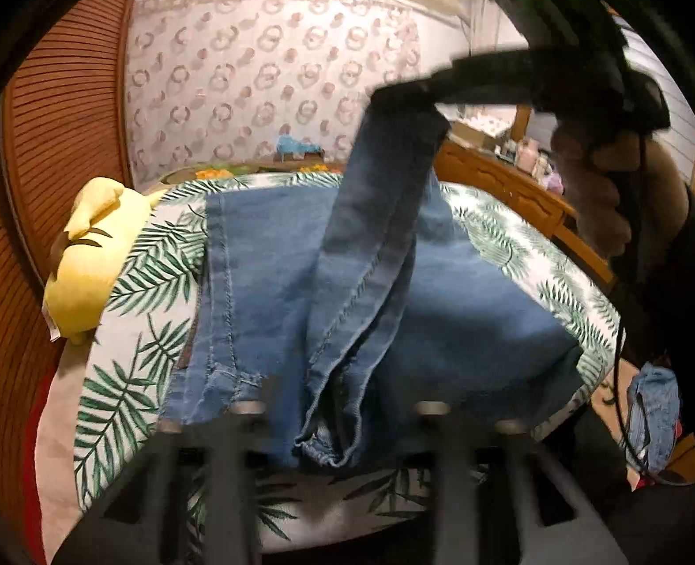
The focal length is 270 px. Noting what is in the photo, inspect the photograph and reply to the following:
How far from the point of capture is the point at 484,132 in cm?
157.0

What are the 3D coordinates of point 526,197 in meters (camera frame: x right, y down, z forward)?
(1.055, -0.505, 1.298)

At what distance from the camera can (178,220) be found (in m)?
0.28

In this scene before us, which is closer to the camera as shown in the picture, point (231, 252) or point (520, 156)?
point (231, 252)

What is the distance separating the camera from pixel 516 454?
0.172ft

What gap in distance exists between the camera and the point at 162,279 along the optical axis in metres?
0.20

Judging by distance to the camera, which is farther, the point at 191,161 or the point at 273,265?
the point at 191,161

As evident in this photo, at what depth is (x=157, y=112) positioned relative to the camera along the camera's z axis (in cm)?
131.2

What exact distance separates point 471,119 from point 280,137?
151.0 centimetres

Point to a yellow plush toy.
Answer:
[86,260]

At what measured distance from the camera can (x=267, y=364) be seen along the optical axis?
0.14m

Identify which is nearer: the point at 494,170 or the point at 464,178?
the point at 494,170

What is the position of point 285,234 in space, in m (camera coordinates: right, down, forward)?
(-0.048, -0.037, 0.207)

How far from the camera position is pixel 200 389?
117 mm

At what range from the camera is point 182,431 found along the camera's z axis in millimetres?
61

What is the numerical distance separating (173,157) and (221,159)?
0.40 meters

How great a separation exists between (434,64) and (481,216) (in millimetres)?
2279

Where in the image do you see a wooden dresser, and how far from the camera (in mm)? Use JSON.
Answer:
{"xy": [524, 201], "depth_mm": 1321}

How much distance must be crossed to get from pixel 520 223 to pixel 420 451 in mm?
555

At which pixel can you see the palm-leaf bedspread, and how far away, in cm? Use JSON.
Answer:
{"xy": [126, 348], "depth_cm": 14.5}

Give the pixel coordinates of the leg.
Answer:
[368,260]
